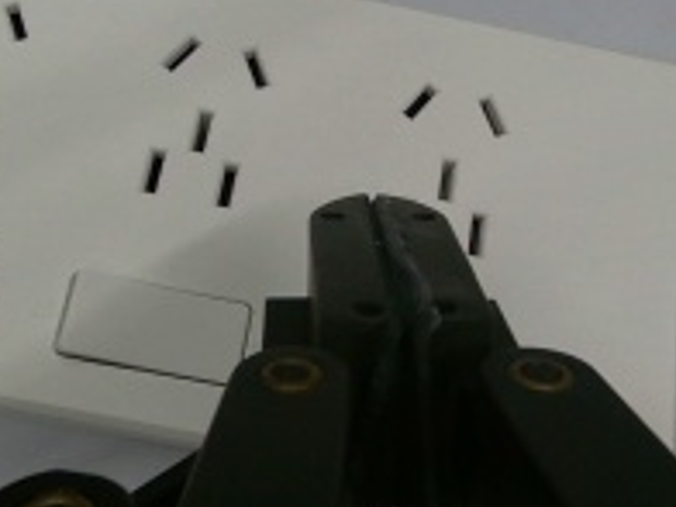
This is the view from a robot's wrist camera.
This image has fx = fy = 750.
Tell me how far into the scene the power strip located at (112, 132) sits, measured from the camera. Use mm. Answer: 129 mm.
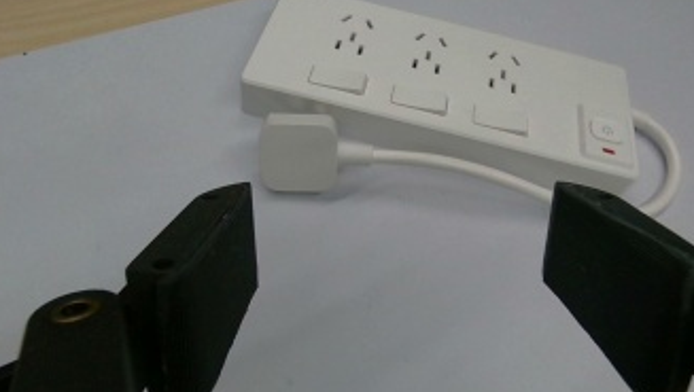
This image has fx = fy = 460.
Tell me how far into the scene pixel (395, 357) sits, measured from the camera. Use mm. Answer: 198 mm.
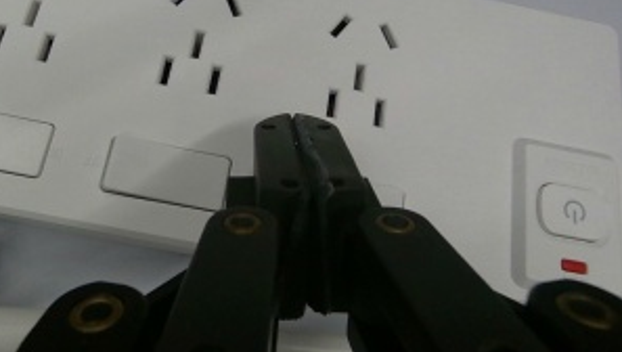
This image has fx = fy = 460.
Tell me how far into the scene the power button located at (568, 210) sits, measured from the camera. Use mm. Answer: 124 mm.
